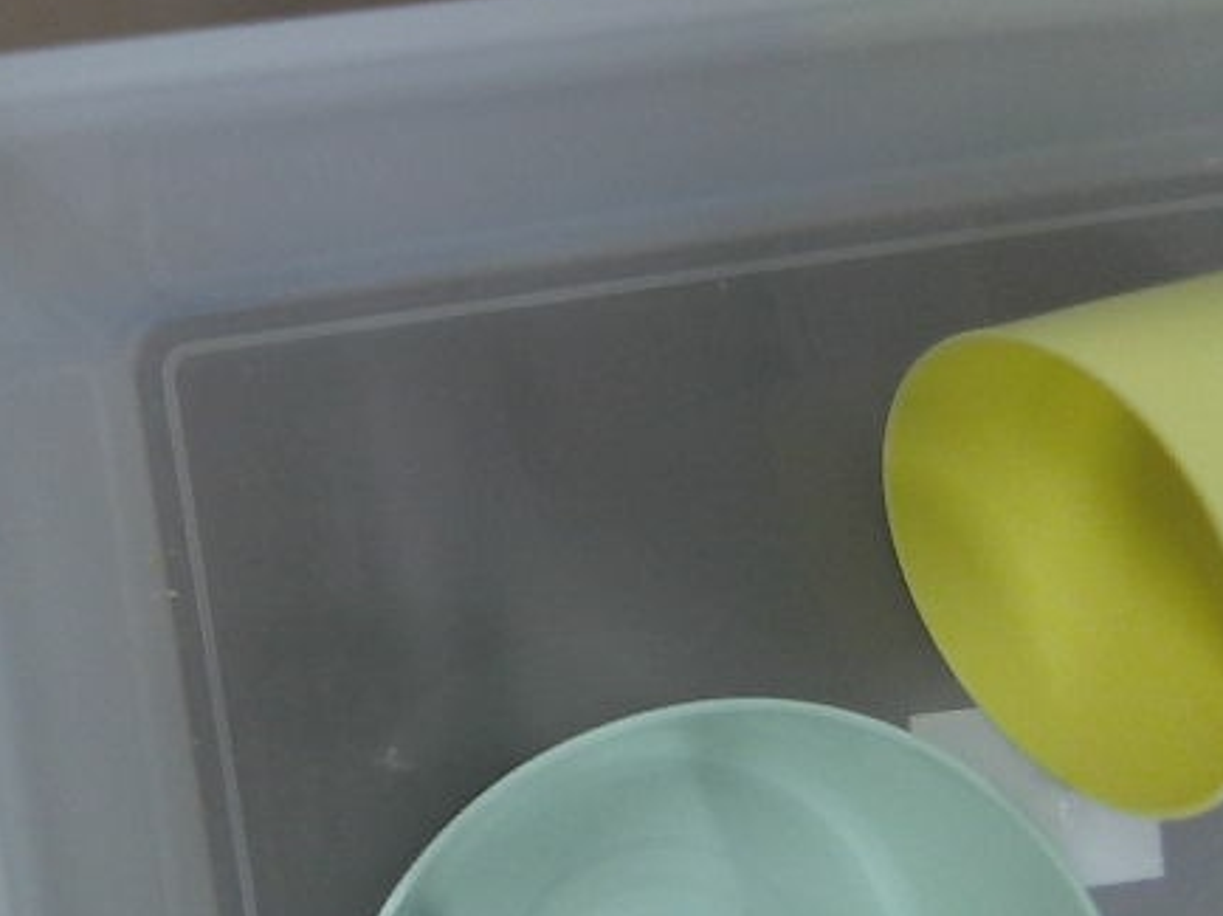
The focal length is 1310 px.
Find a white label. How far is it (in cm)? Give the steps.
Location: (1120, 852)
Edge pixels: (911, 725), (1158, 877)
Apparent size = √((1158 − 911)² + (877 − 725)²) = 290 px
Physical size ≈ 5.4 cm
Distance from the camera = focal length × physical size / apparent size = 1310 × 5.4 / 290 = 24.4 cm
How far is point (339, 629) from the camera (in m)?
0.228
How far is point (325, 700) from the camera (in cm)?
22.8
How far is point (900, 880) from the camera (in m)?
0.216
